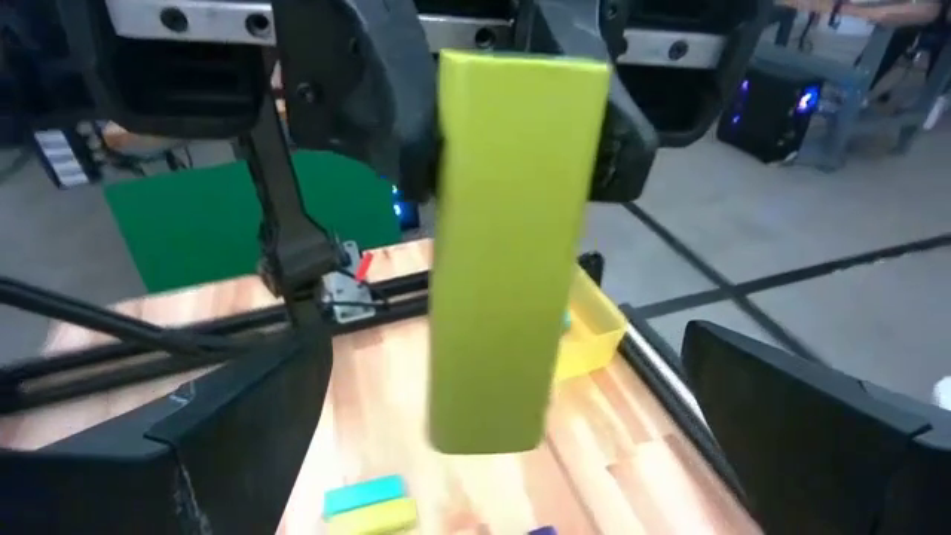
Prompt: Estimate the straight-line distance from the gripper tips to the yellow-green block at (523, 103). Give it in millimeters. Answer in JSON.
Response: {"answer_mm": 59}

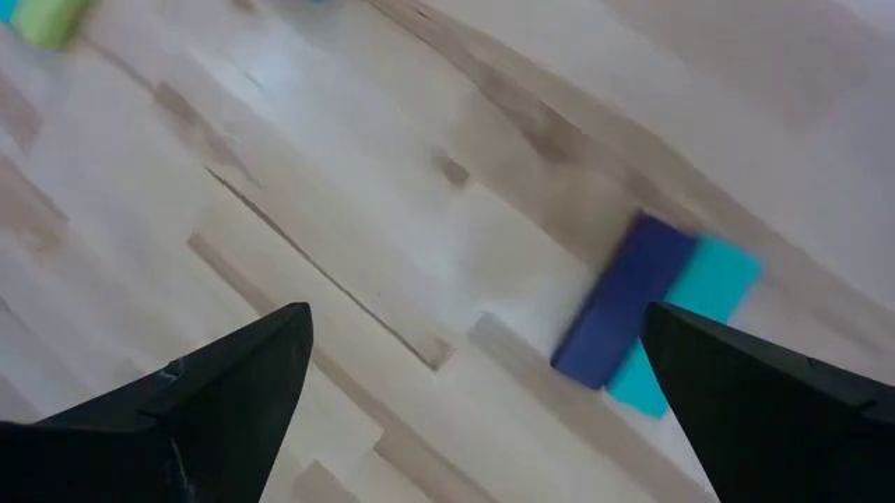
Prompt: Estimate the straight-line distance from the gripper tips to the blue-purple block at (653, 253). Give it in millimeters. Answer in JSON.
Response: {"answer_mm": 103}

